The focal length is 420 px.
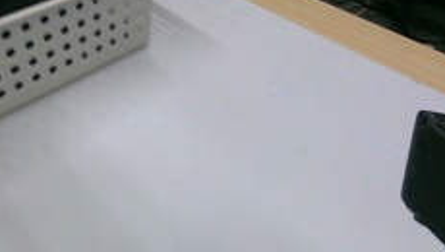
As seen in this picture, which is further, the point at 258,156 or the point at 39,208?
the point at 258,156

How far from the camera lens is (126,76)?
1.163 feet

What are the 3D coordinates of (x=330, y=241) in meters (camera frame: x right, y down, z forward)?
(0.063, 0.069, 0.270)

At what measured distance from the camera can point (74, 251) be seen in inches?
9.46

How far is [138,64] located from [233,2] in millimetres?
152

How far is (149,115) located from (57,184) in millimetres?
91

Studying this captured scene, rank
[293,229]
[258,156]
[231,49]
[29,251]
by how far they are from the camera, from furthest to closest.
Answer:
[231,49], [258,156], [293,229], [29,251]

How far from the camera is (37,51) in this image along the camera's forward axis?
0.952ft

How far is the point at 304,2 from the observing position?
0.52 m

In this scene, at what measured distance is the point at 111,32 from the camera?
1.110 feet

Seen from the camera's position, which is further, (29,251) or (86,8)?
(86,8)

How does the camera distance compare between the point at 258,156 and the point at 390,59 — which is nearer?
the point at 258,156

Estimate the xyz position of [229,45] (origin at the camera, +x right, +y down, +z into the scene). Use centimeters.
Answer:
(0.5, -7.7, 40.3)

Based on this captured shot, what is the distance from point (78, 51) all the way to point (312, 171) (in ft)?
0.65

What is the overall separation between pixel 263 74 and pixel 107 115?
14.3cm

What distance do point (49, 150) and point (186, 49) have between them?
164mm

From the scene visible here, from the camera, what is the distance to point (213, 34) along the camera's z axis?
415 millimetres

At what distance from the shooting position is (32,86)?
0.31m

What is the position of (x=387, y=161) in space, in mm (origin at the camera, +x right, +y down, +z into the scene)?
(116, 25, 322)

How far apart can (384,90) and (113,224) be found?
0.25 m

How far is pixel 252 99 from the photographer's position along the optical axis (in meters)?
0.35

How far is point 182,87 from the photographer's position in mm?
353

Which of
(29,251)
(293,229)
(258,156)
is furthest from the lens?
(258,156)
